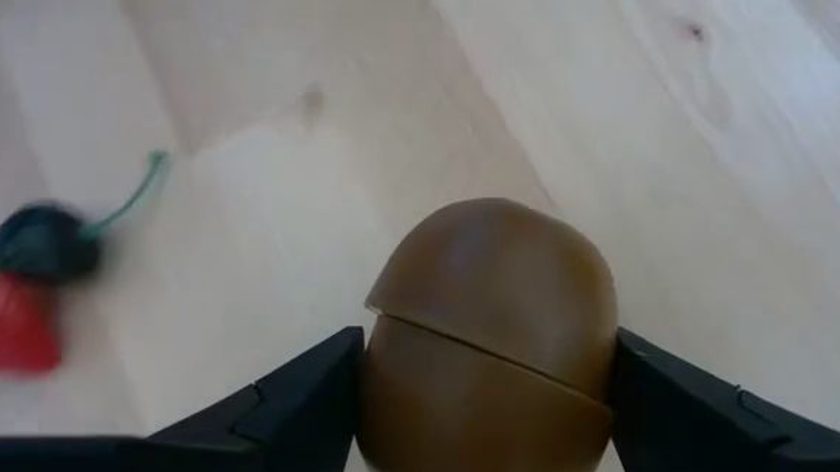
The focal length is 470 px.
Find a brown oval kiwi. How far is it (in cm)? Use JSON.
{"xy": [490, 342], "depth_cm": 8.4}
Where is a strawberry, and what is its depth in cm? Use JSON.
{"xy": [5, 323], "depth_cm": 13.2}
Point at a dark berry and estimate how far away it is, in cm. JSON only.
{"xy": [40, 241], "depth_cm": 13.6}
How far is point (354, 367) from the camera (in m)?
0.093
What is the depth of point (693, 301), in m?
0.136
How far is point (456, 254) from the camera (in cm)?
9.1
